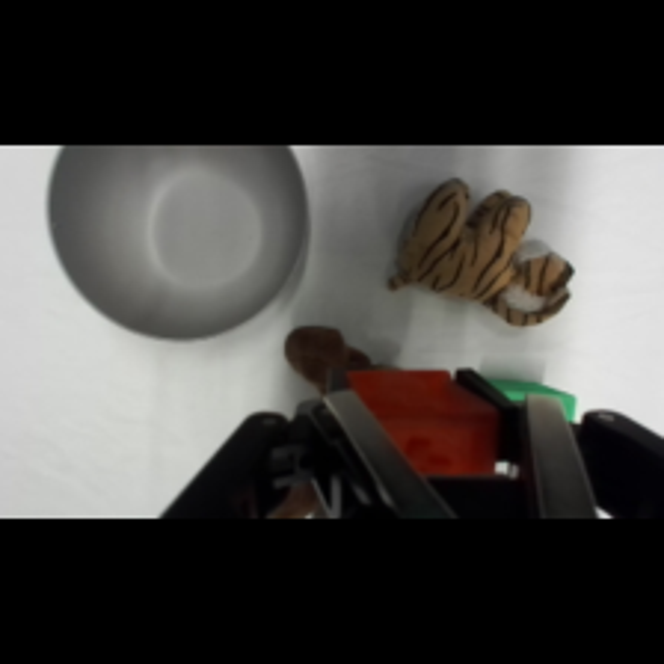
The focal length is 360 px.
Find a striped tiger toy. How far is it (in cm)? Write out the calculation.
Position in the image: (484, 256)
Opposite edges: (413, 230), (569, 277)
Apparent span = √((569 − 413)² + (277 − 230)²) = 163 px
Actual span ≈ 12.0 cm
Depth = focal length × actual span ÷ apparent span = 360 × 12.0 ÷ 163 = 26.5 cm
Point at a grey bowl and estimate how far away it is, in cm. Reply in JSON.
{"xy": [164, 241], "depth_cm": 30.0}
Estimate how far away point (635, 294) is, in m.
0.314
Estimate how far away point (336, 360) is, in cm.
24.7
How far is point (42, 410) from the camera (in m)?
0.309
